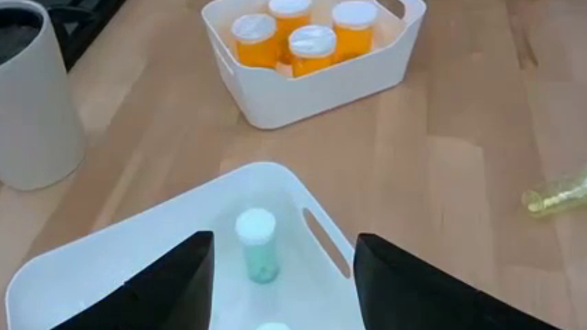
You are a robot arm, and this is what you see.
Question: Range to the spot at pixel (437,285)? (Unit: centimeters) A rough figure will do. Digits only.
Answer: 8

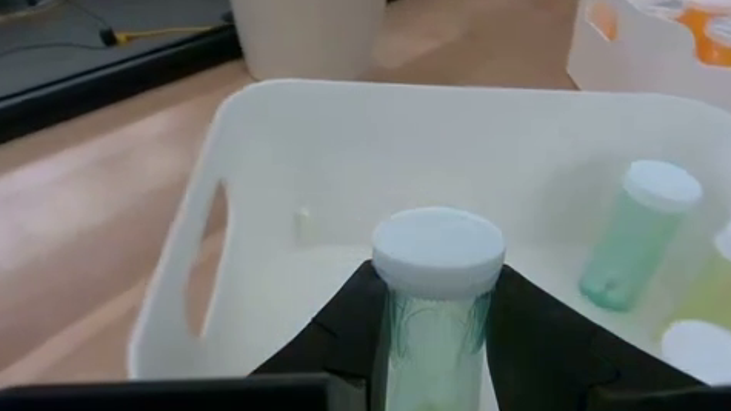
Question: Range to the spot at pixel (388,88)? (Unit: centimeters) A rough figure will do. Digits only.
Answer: 19

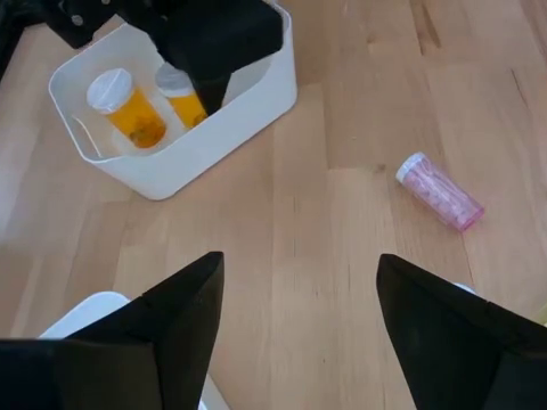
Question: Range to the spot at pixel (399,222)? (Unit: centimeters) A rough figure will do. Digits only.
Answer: 28

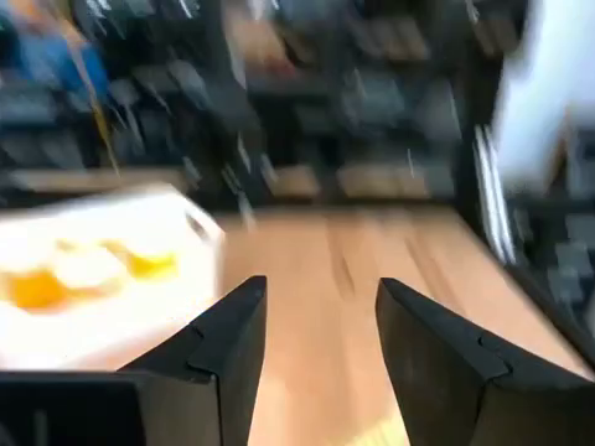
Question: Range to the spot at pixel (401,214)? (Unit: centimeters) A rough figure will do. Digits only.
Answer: 60

